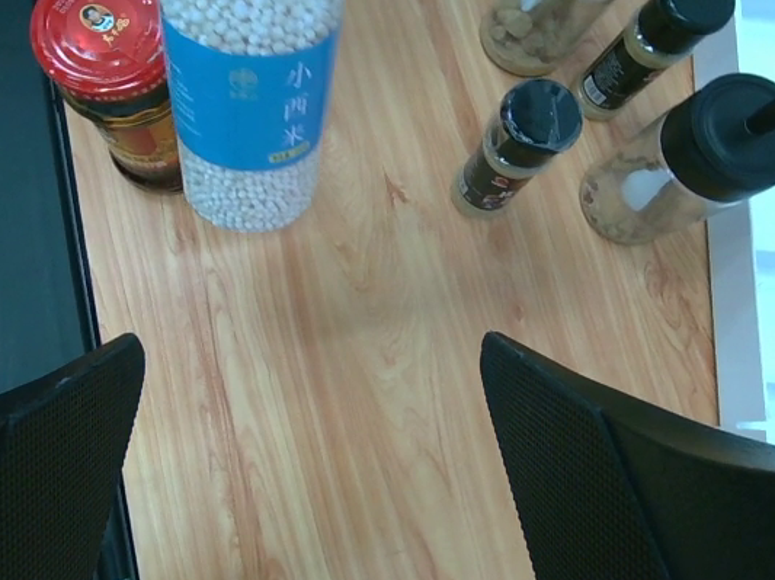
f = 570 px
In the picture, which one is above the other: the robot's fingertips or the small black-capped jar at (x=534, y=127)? The small black-capped jar at (x=534, y=127)
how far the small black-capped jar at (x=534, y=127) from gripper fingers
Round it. 19 cm
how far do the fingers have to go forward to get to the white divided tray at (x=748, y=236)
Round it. 16 cm
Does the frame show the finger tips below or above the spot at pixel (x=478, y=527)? Above
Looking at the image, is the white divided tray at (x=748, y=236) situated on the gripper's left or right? Right
